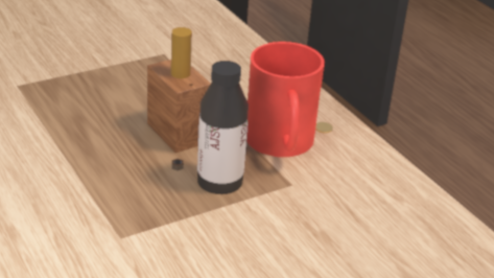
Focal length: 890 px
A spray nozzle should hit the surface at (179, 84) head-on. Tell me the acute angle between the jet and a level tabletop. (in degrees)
89
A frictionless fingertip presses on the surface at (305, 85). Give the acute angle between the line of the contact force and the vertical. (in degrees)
90
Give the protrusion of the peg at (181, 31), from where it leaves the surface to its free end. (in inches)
2
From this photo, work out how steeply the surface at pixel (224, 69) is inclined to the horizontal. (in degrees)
1
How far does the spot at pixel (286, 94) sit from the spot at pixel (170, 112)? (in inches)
5
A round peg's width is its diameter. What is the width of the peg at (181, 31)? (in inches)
1
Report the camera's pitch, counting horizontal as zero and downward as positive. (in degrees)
34
